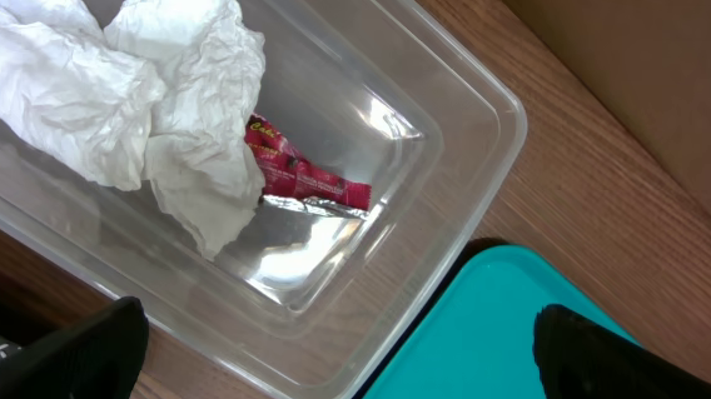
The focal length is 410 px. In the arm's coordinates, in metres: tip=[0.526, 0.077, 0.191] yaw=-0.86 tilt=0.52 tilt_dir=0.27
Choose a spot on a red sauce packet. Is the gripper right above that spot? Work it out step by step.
Red sauce packet: pixel (298, 180)
Going straight down, the gripper lands at: (275, 227)
Offset right in the image ≈ 0.011 m
Offset up in the image ≈ 0.033 m
Image right, in the arm's axes = (cos(yaw), sin(yaw)) = (cos(-0.86), sin(-0.86)) = (0.652, -0.758)
Image up, in the arm's axes = (-sin(yaw), cos(yaw)) = (0.758, 0.652)
Move = offset right * image right + offset up * image up = 0.011 * (0.652, -0.758) + 0.033 * (0.758, 0.652) = (0.032, 0.013) m
New position = tip + move = (0.526, 0.077) + (0.032, 0.013) = (0.558, 0.090) m
Distance to move = sqrt(0.032^2 + 0.013^2) = 0.035 m
Lined up (within 0.02 m)? 0.035 >= 0.02, so no
